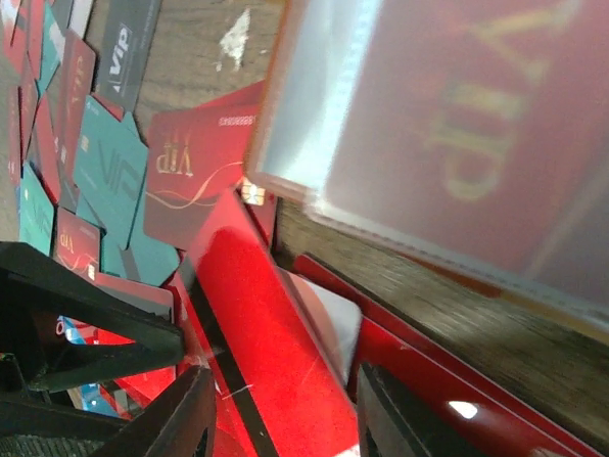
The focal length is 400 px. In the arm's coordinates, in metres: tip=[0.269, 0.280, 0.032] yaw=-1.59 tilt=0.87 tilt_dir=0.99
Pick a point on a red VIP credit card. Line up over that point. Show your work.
Red VIP credit card: at (14, 161)
Going straight down, the gripper lands at: (327, 374)
Gap right in the picture ≈ -0.380 m
Gap up in the picture ≈ 0.111 m
Picture right, in the arm's axes = (cos(yaw), sin(yaw)) = (cos(-1.59), sin(-1.59)) = (-0.019, -1.000)
Picture up, in the arm's axes = (-sin(yaw), cos(yaw)) = (1.000, -0.019)
Move = gap right × picture right + gap up × picture up = -0.380 × (-0.019, -1.000) + 0.111 × (1.000, -0.019) = (0.118, 0.378) m
Target = tip + move = (0.269, 0.280) + (0.118, 0.378) = (0.387, 0.658) m
Distance to move = √(0.118² + 0.378²) = 0.396 m
Already lined up (within 0.02 m)? 0.396 ≥ 0.02, so no
